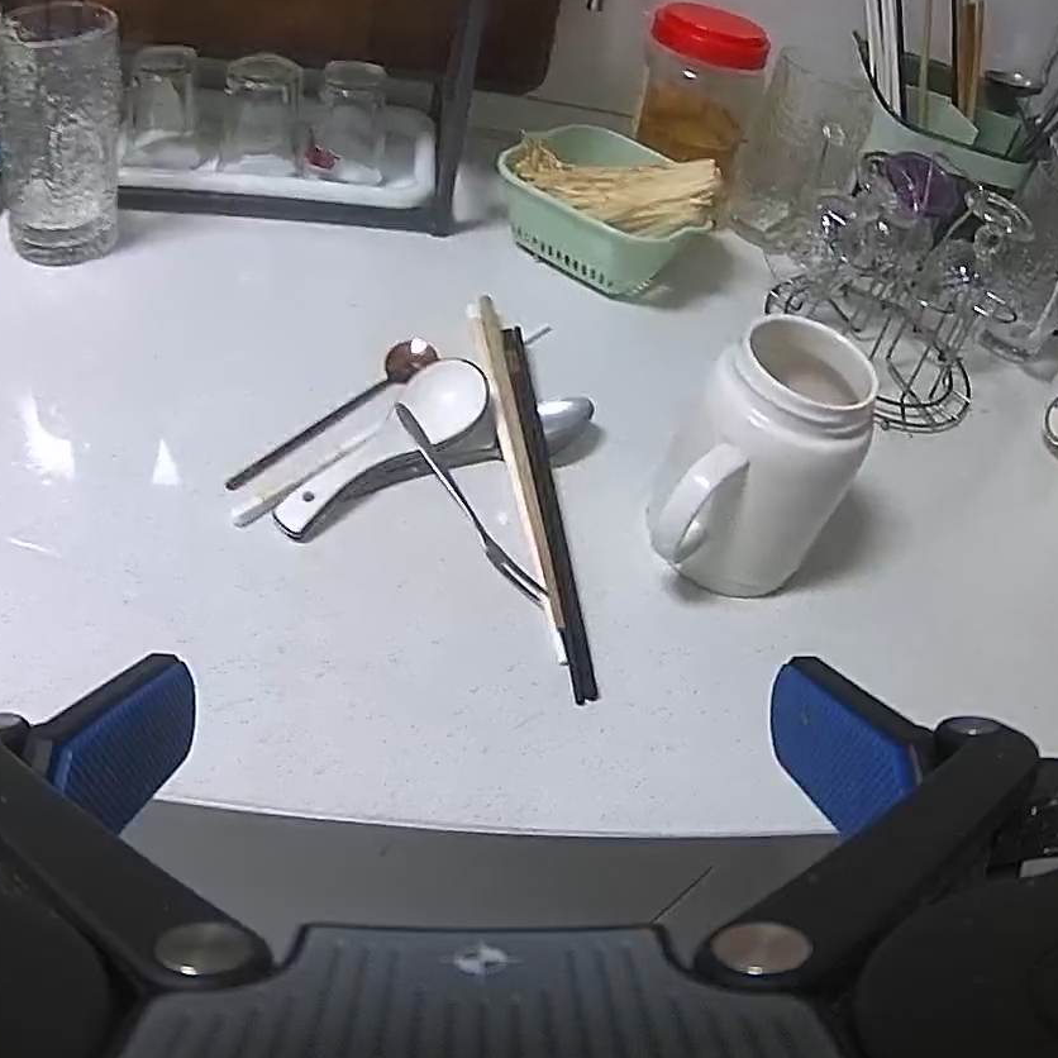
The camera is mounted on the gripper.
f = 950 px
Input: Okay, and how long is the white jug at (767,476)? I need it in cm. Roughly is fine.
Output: 15 cm.
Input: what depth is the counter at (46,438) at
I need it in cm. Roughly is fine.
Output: 46 cm.
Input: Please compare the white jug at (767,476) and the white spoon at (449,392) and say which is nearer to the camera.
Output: The white jug.
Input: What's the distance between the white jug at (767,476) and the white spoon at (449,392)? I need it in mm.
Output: 180 mm.
